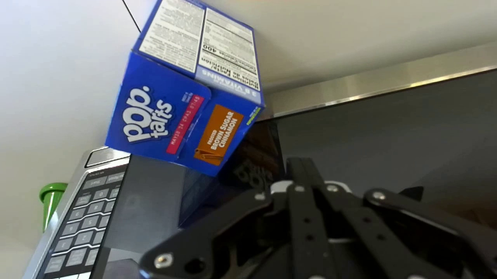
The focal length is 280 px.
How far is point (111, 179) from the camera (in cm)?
31.9
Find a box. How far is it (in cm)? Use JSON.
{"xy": [181, 121], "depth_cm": 21.4}
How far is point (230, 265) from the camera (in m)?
0.103
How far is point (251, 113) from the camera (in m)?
0.213
